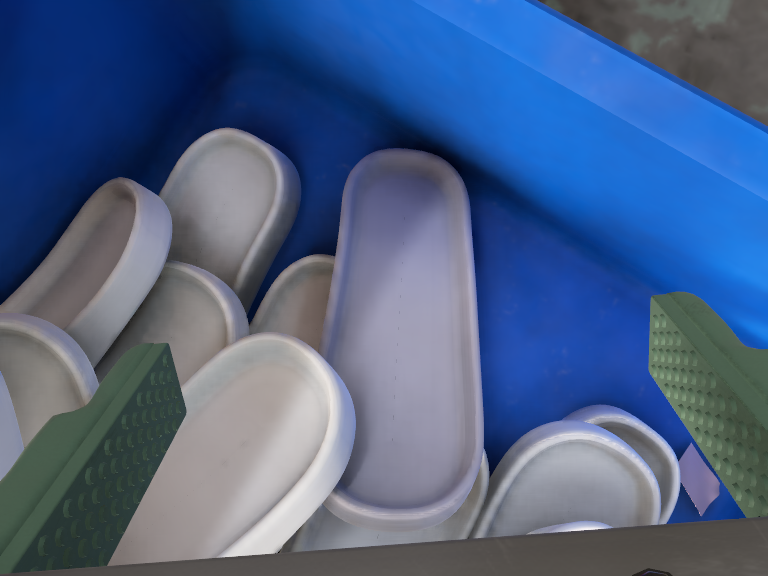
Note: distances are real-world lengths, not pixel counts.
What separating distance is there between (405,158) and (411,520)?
0.236 m

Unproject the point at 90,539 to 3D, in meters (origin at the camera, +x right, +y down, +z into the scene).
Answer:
(-0.051, 0.043, 0.119)

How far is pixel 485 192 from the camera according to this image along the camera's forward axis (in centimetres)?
49.2

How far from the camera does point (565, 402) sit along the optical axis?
480 mm

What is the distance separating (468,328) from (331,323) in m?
0.080

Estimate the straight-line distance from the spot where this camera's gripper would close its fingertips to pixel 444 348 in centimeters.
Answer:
24.7

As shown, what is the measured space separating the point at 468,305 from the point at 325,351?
0.089 metres

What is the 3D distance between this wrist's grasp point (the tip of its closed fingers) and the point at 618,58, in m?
0.193

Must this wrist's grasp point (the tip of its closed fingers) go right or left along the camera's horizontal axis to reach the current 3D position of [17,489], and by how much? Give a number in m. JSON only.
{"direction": "left", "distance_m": 0.066}

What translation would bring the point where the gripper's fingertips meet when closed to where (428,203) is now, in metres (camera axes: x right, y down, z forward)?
(0.023, -0.072, 0.291)

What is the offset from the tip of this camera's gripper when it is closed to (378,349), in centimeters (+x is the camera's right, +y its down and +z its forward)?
(-0.9, 2.0, 24.2)

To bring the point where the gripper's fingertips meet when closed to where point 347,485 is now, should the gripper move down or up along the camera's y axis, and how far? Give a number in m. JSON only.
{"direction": "down", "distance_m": 0.087}

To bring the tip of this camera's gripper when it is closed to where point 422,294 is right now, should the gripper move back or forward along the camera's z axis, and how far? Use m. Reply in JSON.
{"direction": "forward", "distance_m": 0.256}

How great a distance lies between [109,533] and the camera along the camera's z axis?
0.408 feet

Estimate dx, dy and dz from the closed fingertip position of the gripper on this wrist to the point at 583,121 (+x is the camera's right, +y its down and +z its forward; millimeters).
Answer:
(85, -92, 151)

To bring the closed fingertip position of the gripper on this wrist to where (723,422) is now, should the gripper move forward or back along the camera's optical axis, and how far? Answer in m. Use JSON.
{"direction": "back", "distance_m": 0.041}

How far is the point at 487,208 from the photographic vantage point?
0.494m

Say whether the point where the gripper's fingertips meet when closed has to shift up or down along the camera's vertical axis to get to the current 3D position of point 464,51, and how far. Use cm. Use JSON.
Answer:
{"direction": "up", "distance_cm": 12.6}

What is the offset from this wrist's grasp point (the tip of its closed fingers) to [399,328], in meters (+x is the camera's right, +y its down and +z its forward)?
(0.003, 0.008, 0.247)

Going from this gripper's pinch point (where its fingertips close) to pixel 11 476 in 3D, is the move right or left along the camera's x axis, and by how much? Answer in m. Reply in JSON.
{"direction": "left", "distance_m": 0.069}
